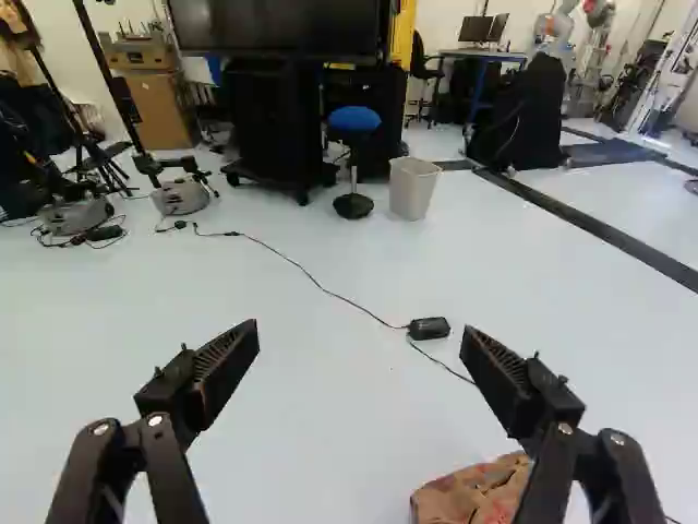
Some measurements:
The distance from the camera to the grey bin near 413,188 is 1.8 metres.
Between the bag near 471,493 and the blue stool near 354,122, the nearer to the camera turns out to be the bag.
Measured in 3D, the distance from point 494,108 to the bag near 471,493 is 3.4 metres.
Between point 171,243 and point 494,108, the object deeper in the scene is point 494,108.
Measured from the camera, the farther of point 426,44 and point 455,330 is point 426,44.
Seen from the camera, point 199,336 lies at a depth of 1.2 metres.
